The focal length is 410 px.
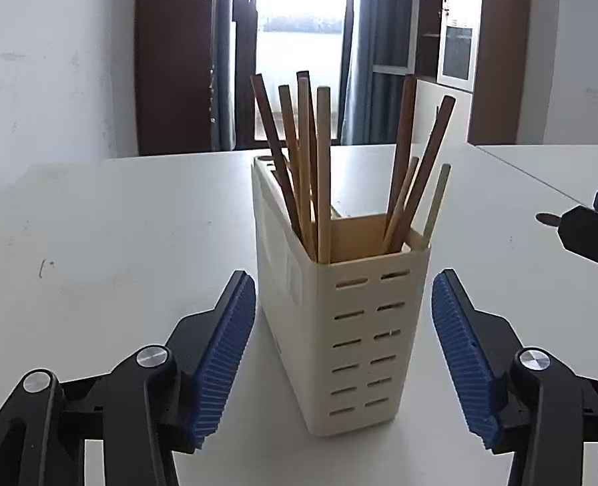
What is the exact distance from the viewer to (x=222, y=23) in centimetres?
258.2

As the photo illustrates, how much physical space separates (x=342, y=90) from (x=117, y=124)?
6.425ft

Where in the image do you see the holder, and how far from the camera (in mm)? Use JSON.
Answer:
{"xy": [346, 314], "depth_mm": 222}

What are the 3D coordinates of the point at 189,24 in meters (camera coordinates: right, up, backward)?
(-0.584, 1.072, -1.804)

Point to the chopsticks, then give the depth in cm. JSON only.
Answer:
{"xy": [316, 167], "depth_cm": 20.9}

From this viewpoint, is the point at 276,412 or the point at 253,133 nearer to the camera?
the point at 276,412

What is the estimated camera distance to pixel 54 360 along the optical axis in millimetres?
326

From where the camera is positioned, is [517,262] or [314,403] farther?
[517,262]

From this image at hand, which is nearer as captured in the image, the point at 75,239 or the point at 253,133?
the point at 75,239

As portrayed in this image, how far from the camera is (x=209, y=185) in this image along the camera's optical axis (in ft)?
2.320

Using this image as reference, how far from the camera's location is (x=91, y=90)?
4.218 ft

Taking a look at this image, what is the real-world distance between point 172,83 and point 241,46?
108.7 centimetres

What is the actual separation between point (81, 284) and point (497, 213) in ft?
2.000

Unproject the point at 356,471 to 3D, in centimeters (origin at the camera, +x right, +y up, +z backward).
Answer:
(3.5, -16.0, -25.1)

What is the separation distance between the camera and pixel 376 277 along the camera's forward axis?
21.3cm

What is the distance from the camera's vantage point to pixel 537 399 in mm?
70

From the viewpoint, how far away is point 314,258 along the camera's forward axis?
23.4cm

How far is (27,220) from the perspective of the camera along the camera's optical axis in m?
0.563

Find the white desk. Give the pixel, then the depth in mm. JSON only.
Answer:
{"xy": [103, 274], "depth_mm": 456}

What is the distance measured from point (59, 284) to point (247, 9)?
285.6 centimetres
